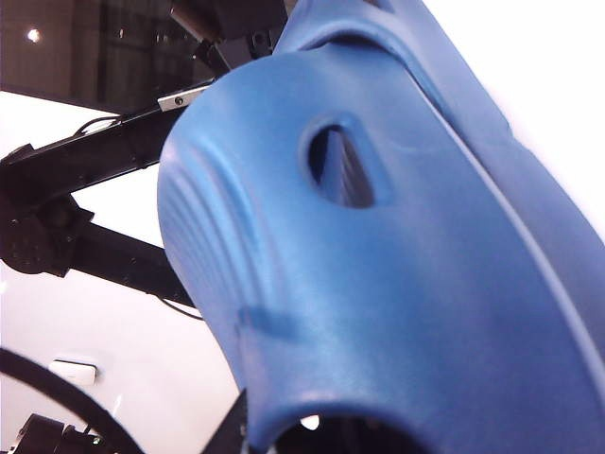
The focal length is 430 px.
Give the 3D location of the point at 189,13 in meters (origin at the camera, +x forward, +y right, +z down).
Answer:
(0.355, -0.097, -0.174)

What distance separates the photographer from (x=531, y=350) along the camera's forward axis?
0.285 feet

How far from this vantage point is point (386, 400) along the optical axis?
0.264 ft

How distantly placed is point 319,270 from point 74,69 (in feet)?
12.749

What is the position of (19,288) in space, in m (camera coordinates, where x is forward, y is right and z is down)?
(1.085, -0.726, 0.157)

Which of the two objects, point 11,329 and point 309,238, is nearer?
point 309,238

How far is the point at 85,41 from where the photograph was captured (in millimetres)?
3309

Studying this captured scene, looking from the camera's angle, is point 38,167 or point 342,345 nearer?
point 342,345

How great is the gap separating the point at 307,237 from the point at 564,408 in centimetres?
6.0

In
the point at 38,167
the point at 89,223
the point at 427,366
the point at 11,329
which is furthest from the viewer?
the point at 11,329

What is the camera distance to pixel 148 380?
117.6cm

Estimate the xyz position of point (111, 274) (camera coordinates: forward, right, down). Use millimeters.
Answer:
(491, -224, 56)

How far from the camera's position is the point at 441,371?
81mm

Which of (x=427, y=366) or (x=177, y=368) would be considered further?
(x=177, y=368)

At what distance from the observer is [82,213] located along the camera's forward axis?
0.488 m

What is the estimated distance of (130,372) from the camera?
1170 millimetres

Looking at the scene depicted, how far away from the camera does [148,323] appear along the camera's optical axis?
43.78 inches

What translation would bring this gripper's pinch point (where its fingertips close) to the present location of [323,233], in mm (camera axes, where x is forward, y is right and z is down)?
(1, 12, -35)

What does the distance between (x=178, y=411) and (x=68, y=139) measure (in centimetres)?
100.2

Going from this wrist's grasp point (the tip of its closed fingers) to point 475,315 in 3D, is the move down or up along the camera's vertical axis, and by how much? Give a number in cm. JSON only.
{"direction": "up", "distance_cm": 1.9}

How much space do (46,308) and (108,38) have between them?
116.35 inches

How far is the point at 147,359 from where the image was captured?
1150mm

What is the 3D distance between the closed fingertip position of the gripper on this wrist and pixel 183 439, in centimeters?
133.2

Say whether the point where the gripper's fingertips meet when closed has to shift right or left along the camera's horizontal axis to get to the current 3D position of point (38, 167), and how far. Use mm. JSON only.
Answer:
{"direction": "left", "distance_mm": 258}

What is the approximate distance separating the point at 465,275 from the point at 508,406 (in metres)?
0.026

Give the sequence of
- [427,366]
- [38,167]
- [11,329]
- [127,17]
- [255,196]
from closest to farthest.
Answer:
[427,366]
[255,196]
[38,167]
[11,329]
[127,17]
